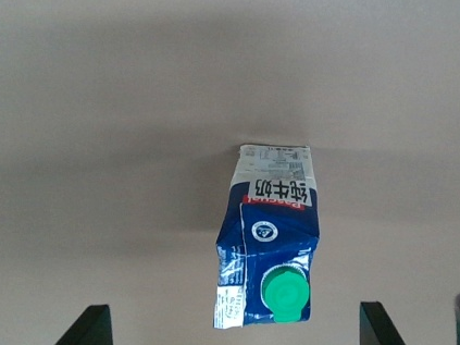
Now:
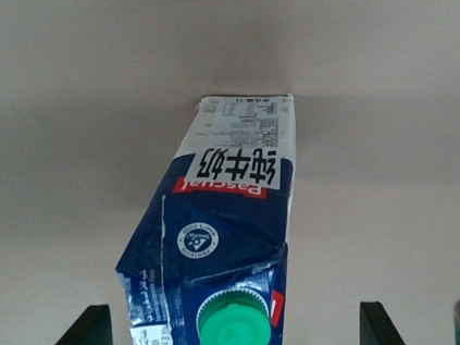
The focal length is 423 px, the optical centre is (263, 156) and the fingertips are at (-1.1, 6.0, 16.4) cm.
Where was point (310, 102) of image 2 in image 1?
[321, 154]
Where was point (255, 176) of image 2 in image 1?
[294, 197]
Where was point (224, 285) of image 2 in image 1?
[280, 261]
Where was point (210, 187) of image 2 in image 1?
[266, 202]
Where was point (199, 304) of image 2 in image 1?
[264, 273]
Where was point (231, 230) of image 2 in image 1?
[285, 226]
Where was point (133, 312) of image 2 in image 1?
[222, 275]
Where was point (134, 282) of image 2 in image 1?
[227, 253]
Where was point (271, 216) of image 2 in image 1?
[309, 220]
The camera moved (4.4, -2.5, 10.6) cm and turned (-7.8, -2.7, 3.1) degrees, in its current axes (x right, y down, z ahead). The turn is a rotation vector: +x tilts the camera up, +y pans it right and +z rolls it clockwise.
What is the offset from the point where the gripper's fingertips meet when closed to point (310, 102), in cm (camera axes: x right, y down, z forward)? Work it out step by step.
Match in image 1: (321, 154)
Lens distortion: small
Without the rotation = (321, 154) rotated by (7.8, 2.7, -3.1) degrees = (340, 92)
Disparity in x = 340 - 310 = 30 px
Pixels from centre = 340 - 263 = 77 px
Depth = (focal length × move right - pixels from centre × move ahead) / disparity = (423 × 4.4 - 77 × 10.6) / 30 = (1861.2 - 816.2) / 30 = 1045 / 30 = 34.8 cm
Right of the camera = (x - centre x) × depth / focal length = (310 - 263) × 34.8 / 423 = 3.9 cm
Down from the camera = (y - centre y) × depth / focal length = (102 - 156) × 34.8 / 423 = -4.4 cm
From the fingertips = (right, down, depth) - fingertips = (3.9, -4.4, 34.8) - (-1.1, 6.0, 16.4) = (5.0, -10.4, 18.4) cm
Is that point where the fingertips would close? no
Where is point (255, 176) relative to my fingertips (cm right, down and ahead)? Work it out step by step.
Match in image 1: (294, 197)
Lens distortion: small
Without the rotation = (294, 197) rotated by (7.8, 2.7, -3.1) degrees = (315, 137)
Disparity in x = 315 - 255 = 60 px
Pixels from centre = 315 - 263 = 52 px
Depth = (focal length × move right - pixels from centre × move ahead) / disparity = (423 × 4.4 - 52 × 10.6) / 60 = (1861.2 - 551.2) / 60 = 1310 / 60 = 21.8 cm
Right of the camera = (x - centre x) × depth / focal length = (255 - 263) × 21.8 / 423 = -0.4 cm
Down from the camera = (y - centre y) × depth / focal length = (176 - 156) × 21.8 / 423 = 1.0 cm
From the fingertips = (right, down, depth) - fingertips = (-0.4, 1.0, 21.8) - (-1.1, 6.0, 16.4) = (0.7, -5.0, 5.4) cm
Is that point where the fingertips would close? no
